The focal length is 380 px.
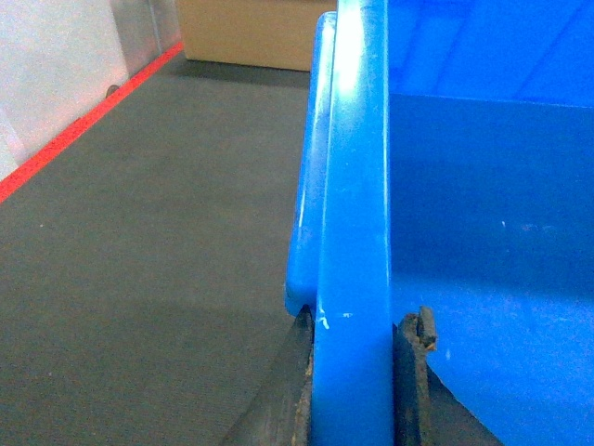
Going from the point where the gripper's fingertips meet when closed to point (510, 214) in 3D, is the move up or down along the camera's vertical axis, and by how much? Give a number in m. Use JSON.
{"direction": "up", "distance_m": 0.035}

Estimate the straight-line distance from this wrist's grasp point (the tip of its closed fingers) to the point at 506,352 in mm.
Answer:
174

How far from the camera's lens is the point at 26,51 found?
673 mm

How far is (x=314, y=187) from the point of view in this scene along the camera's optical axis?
0.312ft

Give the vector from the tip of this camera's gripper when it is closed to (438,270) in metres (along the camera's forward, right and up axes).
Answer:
(0.149, 0.079, -0.003)

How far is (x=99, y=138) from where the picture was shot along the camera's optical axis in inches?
29.62

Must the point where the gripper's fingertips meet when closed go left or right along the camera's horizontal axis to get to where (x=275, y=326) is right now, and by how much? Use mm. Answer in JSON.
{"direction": "left", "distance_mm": 43}

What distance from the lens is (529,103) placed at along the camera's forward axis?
0.960ft

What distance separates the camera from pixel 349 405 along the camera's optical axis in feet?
0.221

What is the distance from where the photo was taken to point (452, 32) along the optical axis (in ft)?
0.803

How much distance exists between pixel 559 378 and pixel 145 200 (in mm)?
572

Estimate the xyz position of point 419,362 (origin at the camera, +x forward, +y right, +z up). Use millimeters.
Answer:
(76, 23, -27)

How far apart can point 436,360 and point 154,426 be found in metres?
0.262

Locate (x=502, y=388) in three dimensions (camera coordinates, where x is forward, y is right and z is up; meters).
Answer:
(0.214, 0.113, -0.091)

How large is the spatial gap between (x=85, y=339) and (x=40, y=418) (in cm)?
8.2

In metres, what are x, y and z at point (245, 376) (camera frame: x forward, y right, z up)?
(0.372, -0.060, -0.144)

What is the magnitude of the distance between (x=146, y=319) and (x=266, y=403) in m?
0.398

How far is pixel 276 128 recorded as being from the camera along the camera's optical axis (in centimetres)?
80.7

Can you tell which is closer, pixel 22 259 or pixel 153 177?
pixel 22 259

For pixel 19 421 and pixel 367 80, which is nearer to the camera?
pixel 367 80

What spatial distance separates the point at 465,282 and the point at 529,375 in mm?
64

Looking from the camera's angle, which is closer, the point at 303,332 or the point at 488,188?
the point at 303,332

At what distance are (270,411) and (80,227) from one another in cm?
57.7

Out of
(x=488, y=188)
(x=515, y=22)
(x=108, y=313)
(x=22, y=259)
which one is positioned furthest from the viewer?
(x=22, y=259)

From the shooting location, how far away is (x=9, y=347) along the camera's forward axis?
15.36 inches

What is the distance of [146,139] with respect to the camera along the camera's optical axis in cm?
75.4

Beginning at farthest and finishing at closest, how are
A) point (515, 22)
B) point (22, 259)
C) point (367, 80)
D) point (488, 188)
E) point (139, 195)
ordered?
point (139, 195)
point (22, 259)
point (488, 188)
point (515, 22)
point (367, 80)
